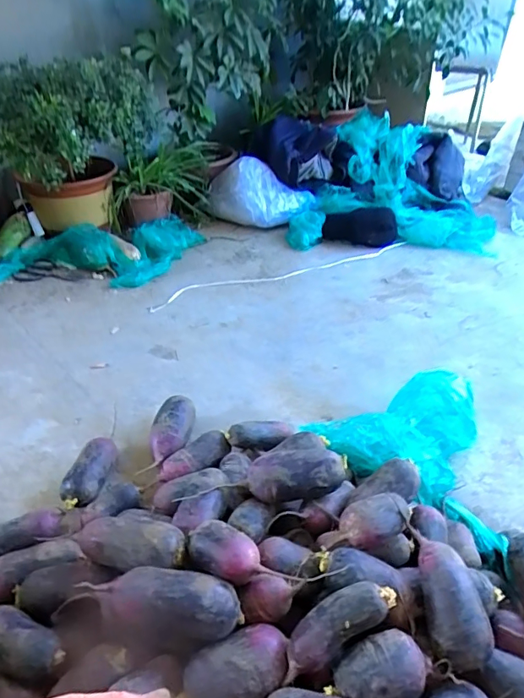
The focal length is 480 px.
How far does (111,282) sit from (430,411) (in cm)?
100.3

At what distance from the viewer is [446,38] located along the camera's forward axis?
1848mm

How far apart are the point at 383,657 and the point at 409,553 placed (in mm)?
178

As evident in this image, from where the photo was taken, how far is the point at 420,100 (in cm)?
208.4

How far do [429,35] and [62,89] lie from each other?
1.410 meters

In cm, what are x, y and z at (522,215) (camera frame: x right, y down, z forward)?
(94.9, -48.8, 173.1)

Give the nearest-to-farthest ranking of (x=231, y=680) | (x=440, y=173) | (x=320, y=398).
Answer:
1. (x=231, y=680)
2. (x=320, y=398)
3. (x=440, y=173)

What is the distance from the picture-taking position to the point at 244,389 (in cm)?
108.7

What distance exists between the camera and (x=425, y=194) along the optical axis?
1714mm

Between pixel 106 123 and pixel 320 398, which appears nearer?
pixel 320 398

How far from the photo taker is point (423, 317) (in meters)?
1.296

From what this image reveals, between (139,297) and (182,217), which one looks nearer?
(139,297)

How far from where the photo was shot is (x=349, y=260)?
1553mm

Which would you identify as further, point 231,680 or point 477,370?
point 477,370

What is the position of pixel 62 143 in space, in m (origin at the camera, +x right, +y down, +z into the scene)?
(-0.576, -0.593, 1.370)

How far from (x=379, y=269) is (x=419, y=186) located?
1.385 feet

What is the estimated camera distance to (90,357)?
116.1cm

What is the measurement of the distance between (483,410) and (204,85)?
147.2 cm

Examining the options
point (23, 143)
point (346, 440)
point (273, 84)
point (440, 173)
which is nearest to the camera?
point (346, 440)

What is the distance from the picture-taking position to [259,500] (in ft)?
2.357

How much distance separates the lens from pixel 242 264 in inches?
61.69

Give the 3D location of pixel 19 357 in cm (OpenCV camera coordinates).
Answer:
(-59.3, 2.2, 116.0)

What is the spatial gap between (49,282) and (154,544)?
1.132 meters
